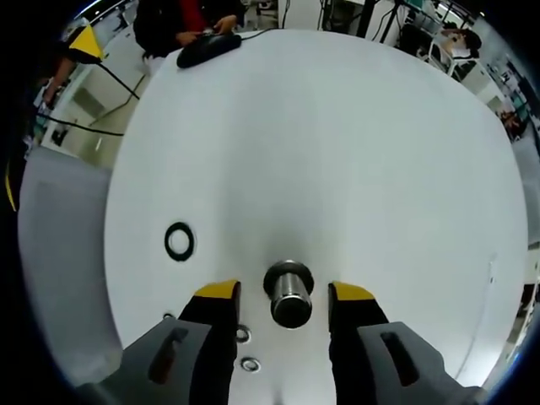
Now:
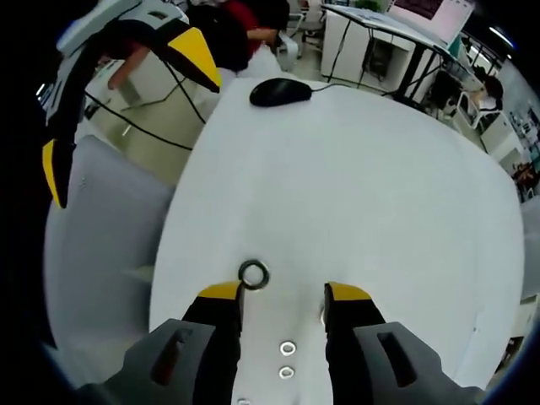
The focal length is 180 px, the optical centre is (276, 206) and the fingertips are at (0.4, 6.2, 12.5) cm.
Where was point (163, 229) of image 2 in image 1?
[106, 218]
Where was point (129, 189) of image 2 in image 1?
[73, 185]
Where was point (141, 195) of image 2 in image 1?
[85, 189]
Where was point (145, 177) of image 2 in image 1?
[88, 169]
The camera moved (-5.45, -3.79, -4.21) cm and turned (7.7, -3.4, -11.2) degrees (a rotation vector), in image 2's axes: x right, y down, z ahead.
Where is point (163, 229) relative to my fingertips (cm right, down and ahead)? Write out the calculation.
Same point in image 1: (106, 218)
Lens distortion: too large to triangulate
Depth by eye ≈ 20.7 cm
Right of the camera ≈ -15.2 cm
Down from the camera ≈ 3.0 cm
From the fingertips = (right, down, depth) - fingertips = (-15.2, 3.0, 20.7) - (0.4, 6.2, 12.5) = (-15.6, -3.2, 8.2) cm
Is that point where the fingertips would close? no
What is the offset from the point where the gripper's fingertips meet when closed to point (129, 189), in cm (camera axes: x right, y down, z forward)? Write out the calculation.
Same point in image 1: (73, 185)
Lens distortion: too large to triangulate
Depth by eye ≈ 17.5 cm
Right of the camera ≈ -19.0 cm
Down from the camera ≈ -2.3 cm
From the fingertips = (right, down, depth) - fingertips = (-19.0, -2.3, 17.5) - (0.4, 6.2, 12.5) = (-19.4, -8.5, 5.0) cm
Is that point where the fingertips would close? no
